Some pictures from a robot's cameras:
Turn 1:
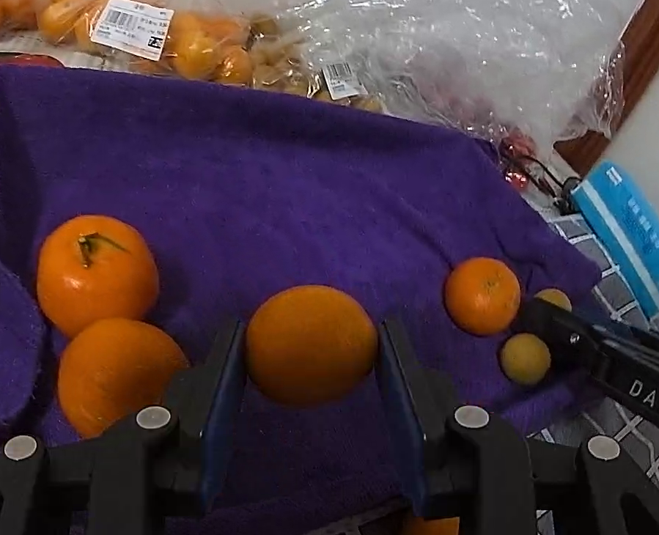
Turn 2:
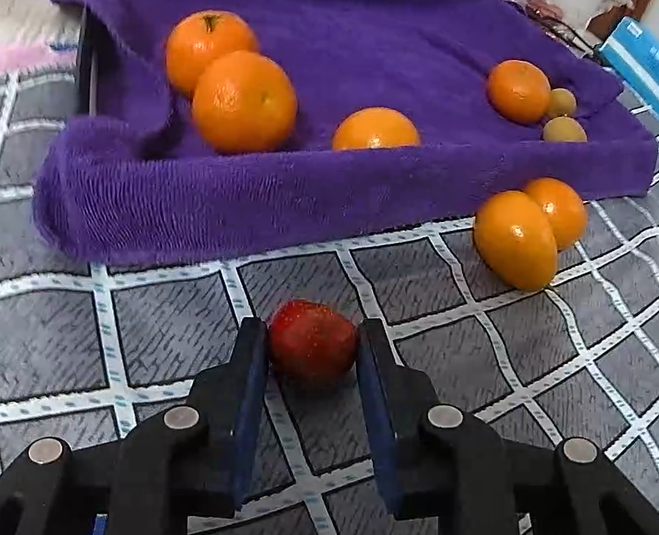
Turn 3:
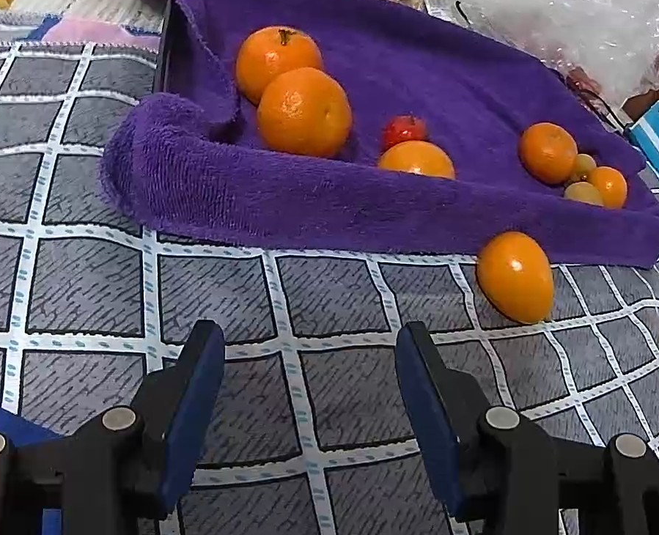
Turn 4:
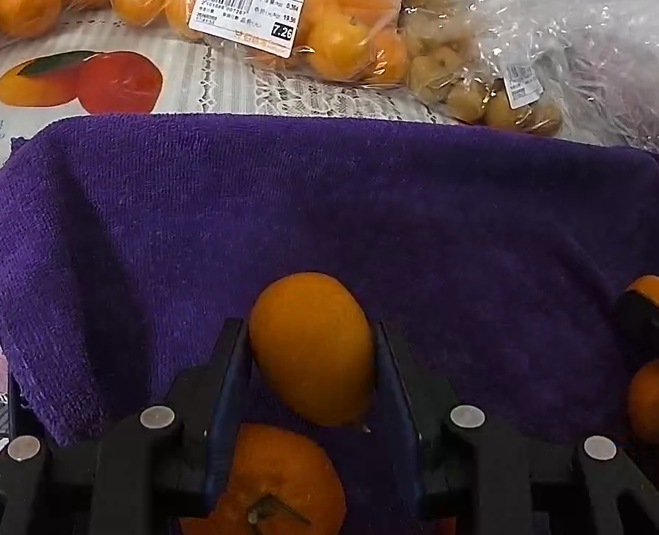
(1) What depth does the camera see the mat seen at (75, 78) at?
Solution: about 17 centimeters
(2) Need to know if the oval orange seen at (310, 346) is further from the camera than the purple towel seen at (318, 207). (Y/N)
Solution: N
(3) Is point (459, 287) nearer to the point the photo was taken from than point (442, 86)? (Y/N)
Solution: Y
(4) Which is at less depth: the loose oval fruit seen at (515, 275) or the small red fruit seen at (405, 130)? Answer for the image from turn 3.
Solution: the loose oval fruit
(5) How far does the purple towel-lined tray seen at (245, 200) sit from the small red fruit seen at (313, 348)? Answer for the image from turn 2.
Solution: about 5 centimeters
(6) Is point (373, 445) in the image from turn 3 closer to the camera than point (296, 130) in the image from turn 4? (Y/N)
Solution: Y
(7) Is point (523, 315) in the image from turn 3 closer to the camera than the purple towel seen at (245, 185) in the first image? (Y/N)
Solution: Y
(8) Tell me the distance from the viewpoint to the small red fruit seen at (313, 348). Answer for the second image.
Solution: about 11 centimeters
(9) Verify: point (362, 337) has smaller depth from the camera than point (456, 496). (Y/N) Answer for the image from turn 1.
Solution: N
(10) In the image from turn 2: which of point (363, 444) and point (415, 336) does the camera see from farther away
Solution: point (415, 336)
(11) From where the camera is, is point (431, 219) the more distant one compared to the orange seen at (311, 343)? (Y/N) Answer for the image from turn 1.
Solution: Y
